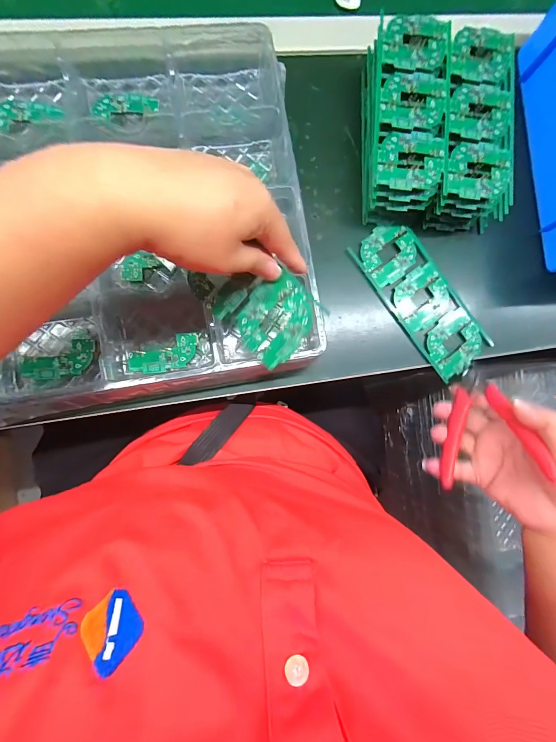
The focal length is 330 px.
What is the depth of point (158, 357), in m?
0.30
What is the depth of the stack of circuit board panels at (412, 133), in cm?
33.4
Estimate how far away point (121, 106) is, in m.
0.31
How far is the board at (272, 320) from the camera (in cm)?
26.5
